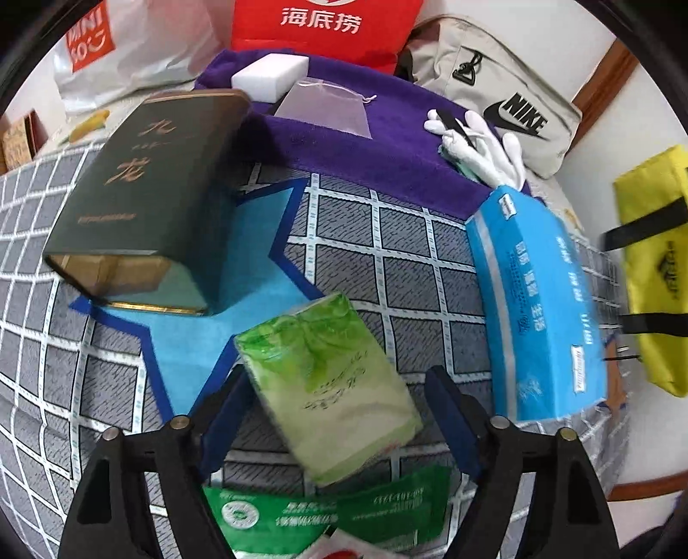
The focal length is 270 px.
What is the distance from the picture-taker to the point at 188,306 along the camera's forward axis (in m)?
0.11

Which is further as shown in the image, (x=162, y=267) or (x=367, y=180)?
(x=367, y=180)

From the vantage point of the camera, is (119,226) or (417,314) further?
(417,314)

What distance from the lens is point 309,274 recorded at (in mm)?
143

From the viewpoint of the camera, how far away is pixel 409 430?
0.330 feet

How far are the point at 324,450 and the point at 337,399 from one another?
0.02 m

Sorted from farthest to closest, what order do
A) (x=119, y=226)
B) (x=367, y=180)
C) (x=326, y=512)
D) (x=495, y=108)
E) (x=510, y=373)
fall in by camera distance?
(x=495, y=108), (x=367, y=180), (x=510, y=373), (x=326, y=512), (x=119, y=226)

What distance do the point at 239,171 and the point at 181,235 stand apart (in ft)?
0.28

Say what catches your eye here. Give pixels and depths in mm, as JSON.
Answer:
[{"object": "green tissue pack", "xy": [327, 387], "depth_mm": 100}, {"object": "dark green tin box", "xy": [146, 194], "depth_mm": 72}, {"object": "blue tissue pack", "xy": [538, 301], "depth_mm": 115}, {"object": "purple towel", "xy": [344, 142], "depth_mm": 149}, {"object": "white sponge block", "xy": [271, 78], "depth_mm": 173}, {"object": "checked bedspread", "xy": [370, 258], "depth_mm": 159}]

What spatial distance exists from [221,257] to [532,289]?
0.564 ft

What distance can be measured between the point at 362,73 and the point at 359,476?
0.39m

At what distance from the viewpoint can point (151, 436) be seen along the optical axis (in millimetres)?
62

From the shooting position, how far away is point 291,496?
9.4 centimetres

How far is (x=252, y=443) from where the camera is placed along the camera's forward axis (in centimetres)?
10.3

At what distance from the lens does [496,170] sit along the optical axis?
0.638 feet

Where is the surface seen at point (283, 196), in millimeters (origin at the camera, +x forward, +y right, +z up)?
(159, -36, 66)

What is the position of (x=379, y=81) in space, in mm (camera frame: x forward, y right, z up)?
(244, 50, 273)

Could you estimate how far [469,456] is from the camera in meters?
0.07
